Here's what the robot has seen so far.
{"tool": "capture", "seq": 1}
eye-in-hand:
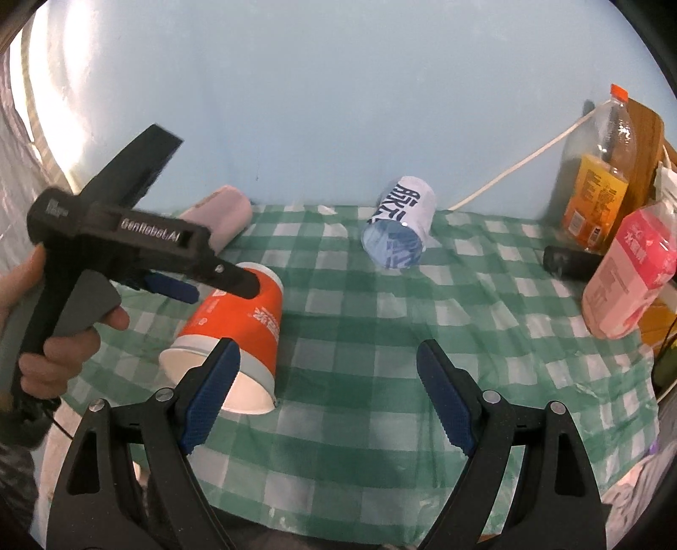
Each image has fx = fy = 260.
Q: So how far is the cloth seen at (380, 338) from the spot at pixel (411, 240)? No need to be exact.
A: 10 cm
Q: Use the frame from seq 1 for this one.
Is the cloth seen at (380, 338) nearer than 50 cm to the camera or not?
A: Yep
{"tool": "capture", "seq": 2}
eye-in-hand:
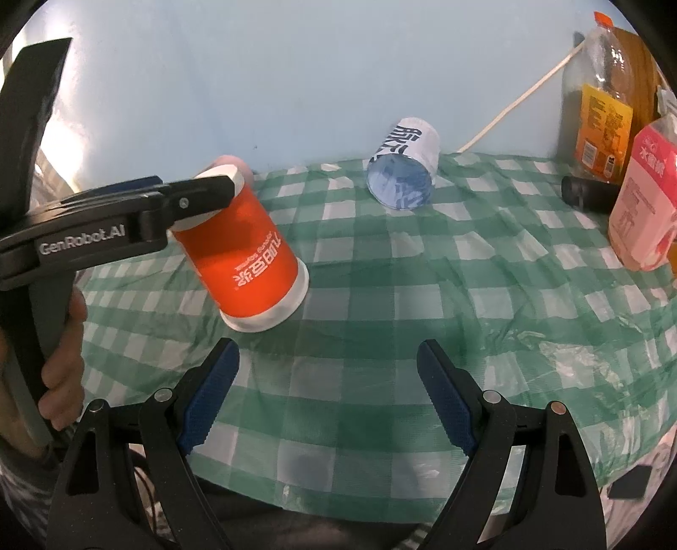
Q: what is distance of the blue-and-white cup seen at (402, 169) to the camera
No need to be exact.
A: 22 cm
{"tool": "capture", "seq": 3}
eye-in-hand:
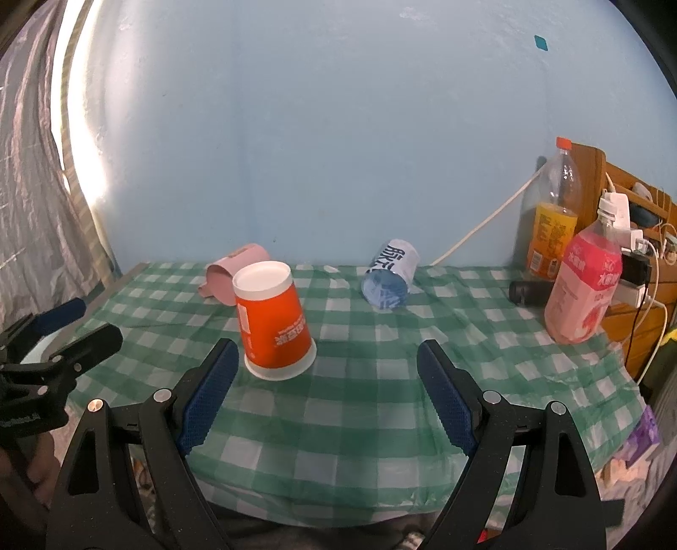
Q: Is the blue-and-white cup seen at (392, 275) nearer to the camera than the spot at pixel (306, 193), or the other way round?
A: The blue-and-white cup seen at (392, 275)
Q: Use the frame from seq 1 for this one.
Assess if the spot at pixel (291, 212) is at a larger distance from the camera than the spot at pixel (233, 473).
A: Yep
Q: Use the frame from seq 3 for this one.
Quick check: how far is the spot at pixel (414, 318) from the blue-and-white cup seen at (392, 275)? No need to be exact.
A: 7 cm
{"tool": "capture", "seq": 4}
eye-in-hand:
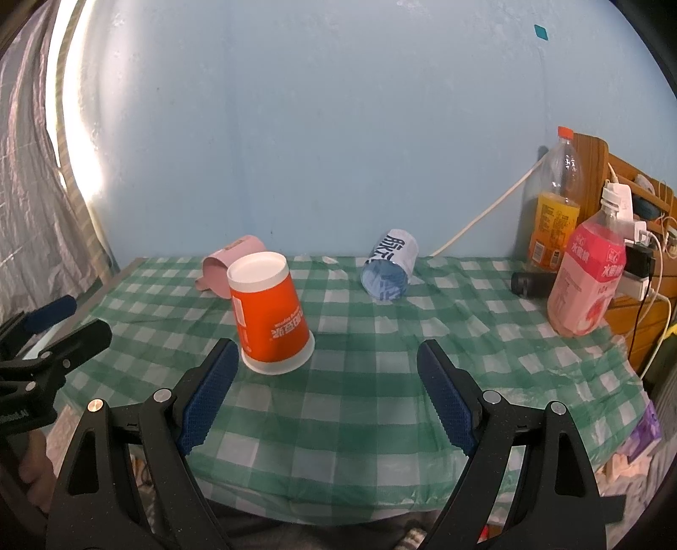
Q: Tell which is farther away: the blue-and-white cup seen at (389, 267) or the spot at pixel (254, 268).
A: The blue-and-white cup seen at (389, 267)
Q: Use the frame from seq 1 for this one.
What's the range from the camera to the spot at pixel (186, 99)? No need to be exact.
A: 29 cm
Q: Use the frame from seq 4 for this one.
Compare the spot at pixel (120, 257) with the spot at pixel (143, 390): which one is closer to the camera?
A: The spot at pixel (143, 390)
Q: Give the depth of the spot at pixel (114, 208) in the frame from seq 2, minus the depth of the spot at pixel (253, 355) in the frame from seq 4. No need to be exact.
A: -19 cm
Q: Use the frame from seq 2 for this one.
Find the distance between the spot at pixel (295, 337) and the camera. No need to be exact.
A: 19 cm
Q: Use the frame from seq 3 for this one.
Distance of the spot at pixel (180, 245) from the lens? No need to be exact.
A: 54 cm
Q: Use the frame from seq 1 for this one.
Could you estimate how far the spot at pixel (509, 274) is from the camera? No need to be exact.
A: 26 cm
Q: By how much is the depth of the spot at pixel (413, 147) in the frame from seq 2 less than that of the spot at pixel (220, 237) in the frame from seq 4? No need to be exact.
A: 30 cm
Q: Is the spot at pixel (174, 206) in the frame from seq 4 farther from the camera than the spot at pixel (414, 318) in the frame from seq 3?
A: Yep
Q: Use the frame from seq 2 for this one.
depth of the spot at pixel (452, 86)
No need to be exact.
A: 24 cm
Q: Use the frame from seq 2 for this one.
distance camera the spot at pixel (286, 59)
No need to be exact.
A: 25 cm
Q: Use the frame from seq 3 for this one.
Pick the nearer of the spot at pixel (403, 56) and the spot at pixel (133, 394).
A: The spot at pixel (133, 394)
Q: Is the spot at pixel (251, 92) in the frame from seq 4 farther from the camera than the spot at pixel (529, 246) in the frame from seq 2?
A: Yep
